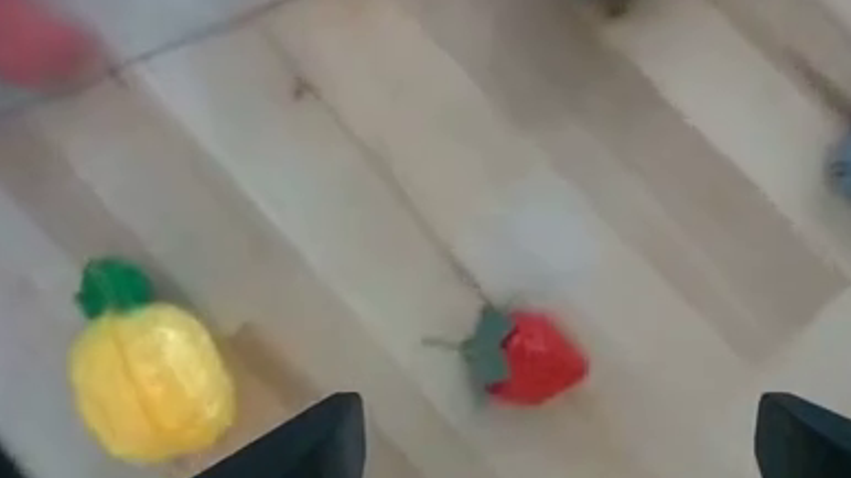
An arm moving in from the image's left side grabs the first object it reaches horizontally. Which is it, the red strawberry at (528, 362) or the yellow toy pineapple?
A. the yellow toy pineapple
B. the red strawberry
A
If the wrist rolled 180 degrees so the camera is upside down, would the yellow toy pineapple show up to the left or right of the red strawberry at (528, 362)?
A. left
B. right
B
